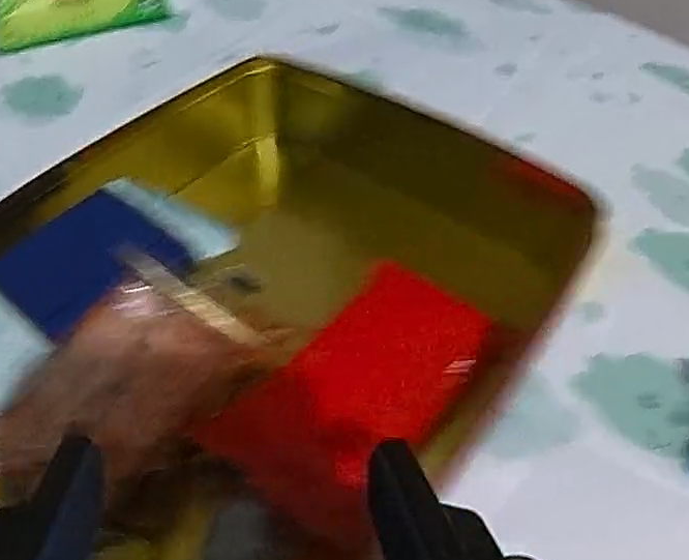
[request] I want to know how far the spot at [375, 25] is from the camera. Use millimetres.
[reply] Somewhere near 427 mm.
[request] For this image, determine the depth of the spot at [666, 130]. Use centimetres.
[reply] The spot at [666, 130] sits about 36.0 cm away.
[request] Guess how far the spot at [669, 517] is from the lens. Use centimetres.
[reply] Approximately 19.2 cm.
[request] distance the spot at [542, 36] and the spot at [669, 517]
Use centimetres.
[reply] It's about 35.8 cm.
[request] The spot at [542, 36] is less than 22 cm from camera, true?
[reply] no
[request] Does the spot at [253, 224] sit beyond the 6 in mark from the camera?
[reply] yes
